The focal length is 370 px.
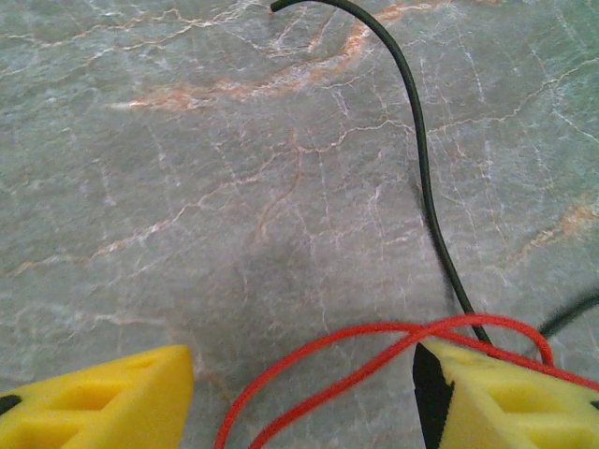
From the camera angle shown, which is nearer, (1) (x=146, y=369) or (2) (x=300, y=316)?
(1) (x=146, y=369)

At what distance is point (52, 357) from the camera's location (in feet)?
0.418

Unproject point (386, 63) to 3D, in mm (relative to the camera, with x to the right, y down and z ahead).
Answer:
(37, -65, 147)

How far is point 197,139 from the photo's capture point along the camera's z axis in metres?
0.139

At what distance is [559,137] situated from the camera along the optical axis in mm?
147

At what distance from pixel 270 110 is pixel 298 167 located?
25mm

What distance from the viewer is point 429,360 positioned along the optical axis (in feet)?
0.263

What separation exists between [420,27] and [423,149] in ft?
0.172

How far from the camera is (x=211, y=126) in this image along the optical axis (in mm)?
140

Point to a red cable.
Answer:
[374,327]

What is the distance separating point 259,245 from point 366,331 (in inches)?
1.95

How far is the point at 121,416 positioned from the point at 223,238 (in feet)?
0.255

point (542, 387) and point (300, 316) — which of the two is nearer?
point (542, 387)

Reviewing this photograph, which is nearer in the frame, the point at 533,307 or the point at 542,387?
the point at 542,387

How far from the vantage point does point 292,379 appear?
0.131 metres

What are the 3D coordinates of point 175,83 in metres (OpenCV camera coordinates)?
(-0.046, -0.055, 0.141)

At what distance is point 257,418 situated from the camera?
0.422 feet

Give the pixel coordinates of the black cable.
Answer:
(421, 159)

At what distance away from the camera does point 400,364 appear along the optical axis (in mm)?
133
